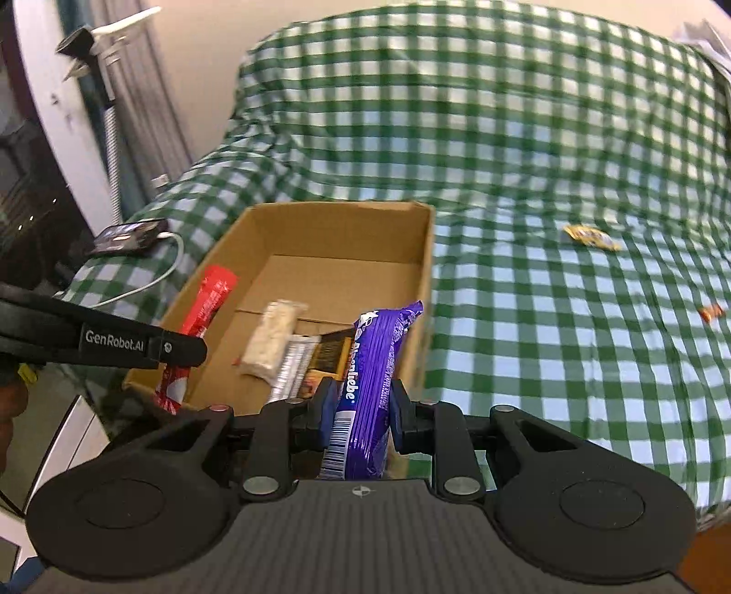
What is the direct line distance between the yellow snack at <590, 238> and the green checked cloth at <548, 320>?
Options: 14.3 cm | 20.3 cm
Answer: 20.3 cm
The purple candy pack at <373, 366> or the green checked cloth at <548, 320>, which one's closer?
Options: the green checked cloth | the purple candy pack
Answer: the purple candy pack
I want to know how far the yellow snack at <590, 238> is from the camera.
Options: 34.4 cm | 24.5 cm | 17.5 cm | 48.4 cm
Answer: 48.4 cm
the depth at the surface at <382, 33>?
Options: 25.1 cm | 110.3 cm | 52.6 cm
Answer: 52.6 cm
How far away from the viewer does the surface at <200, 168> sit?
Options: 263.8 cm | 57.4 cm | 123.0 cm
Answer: 57.4 cm
